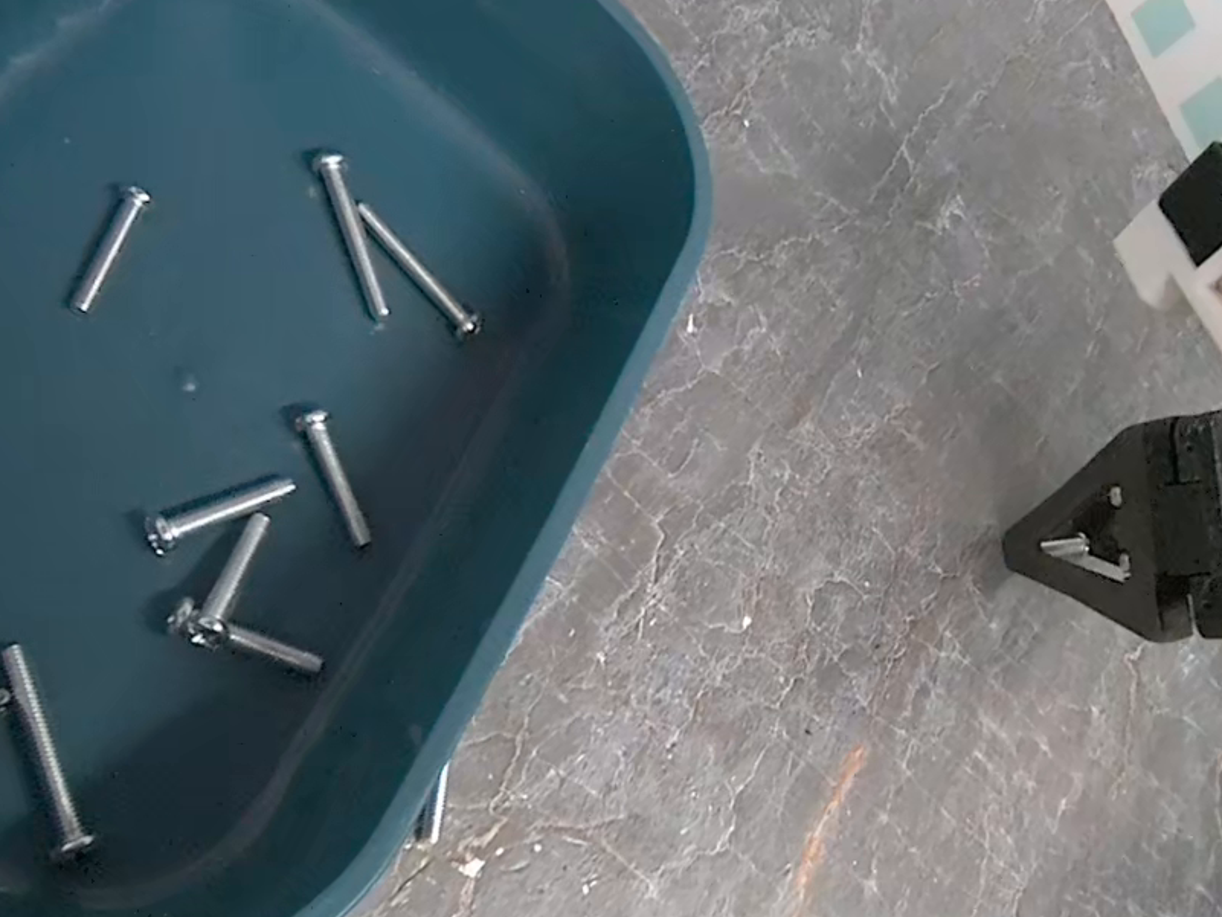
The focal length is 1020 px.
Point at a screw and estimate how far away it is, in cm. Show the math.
Location: (20, 673)
Opposite edges: (22, 648), (74, 856)
Span in the image = √((74 - 22)² + (856 - 648)²) = 214 px
Actual span ≈ 4.2 cm
Depth = focal length · actual span / span in the image = 1020 · 4.2 / 214 = 20.0 cm
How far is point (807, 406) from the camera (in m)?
0.360
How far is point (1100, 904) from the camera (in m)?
0.381
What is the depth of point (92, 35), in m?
0.248
